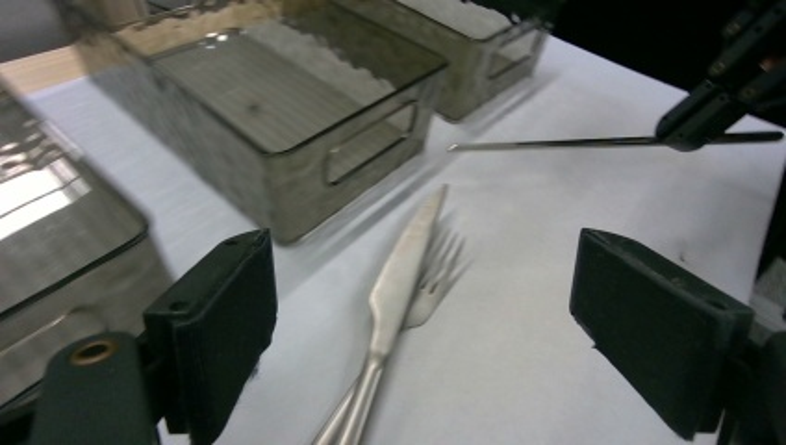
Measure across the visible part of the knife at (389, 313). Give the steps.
Actual span: about 1.9 cm
Edge pixels: (370, 307), (403, 318)
Span in pixels = sqrt((403 - 370)^2 + (318 - 307)^2) = 35 px
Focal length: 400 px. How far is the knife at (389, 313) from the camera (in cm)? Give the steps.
Depth = focal length * actual span / span in pixels = 400 * 1.9 / 35 = 21.7 cm
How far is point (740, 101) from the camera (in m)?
0.225
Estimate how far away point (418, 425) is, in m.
0.194
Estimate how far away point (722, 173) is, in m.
0.359
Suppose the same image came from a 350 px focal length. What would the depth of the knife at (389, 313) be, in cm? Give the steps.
Depth = focal length * actual span / span in pixels = 350 * 1.9 / 35 = 19.0 cm
